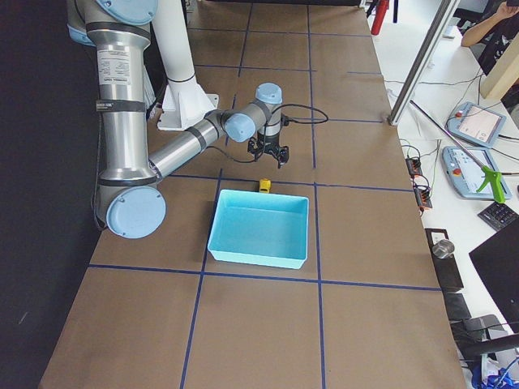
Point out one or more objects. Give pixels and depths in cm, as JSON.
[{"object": "aluminium frame post", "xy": [443, 14], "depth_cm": 102.5}, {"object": "metal cylinder weight", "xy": [444, 248], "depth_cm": 109.2}, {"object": "reacher grabber tool green handle", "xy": [488, 172], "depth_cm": 125.9}, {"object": "black keyboard", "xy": [495, 215], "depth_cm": 126.1}, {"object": "red cylinder bottle", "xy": [381, 12], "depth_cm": 201.1}]
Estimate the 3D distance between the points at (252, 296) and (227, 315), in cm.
9.9
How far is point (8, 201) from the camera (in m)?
0.776
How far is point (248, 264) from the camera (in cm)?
103.9
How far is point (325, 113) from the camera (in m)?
1.494
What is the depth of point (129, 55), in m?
0.575
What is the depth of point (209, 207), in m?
1.170
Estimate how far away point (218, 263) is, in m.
1.044
